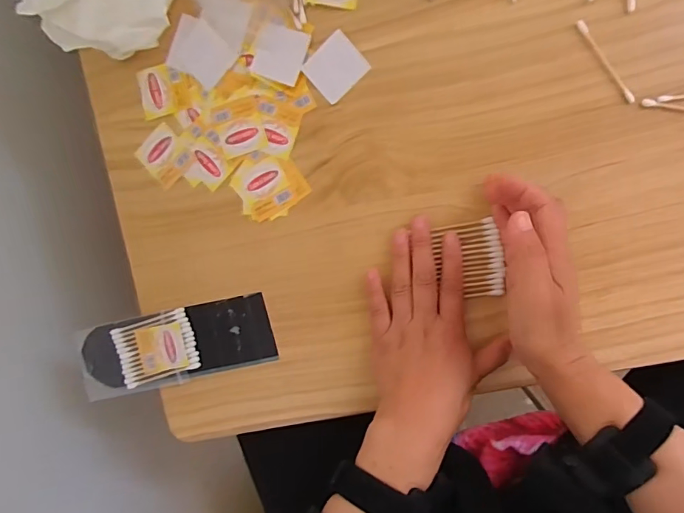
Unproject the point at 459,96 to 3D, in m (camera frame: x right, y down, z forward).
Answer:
(0.091, -0.121, 0.359)

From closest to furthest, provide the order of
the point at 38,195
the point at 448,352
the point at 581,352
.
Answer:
the point at 581,352
the point at 448,352
the point at 38,195

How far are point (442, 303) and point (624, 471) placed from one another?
0.528 feet

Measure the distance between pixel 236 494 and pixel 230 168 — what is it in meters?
0.483

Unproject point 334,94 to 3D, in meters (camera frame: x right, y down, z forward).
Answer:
(-0.005, -0.127, 0.378)

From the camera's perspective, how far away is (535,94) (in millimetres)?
350

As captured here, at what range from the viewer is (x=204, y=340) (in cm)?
39.7

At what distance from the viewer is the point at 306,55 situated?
0.379 metres

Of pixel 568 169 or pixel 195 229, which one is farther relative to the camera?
pixel 195 229

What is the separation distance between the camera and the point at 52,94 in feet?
2.020

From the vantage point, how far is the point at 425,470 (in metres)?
0.288

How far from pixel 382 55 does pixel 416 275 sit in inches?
6.84

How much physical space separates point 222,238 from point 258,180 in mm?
57

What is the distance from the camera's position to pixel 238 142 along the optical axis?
0.390 meters

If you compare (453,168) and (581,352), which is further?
(453,168)

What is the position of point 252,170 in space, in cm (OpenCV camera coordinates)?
(-7.3, -6.9, 38.9)

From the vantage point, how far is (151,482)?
0.524m

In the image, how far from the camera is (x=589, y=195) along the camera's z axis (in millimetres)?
339

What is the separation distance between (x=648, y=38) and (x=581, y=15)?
5.3cm

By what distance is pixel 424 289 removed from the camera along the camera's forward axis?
13.62 inches

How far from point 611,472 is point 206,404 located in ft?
1.035

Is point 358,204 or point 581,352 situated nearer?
point 581,352

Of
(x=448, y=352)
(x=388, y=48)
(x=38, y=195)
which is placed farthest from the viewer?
(x=38, y=195)
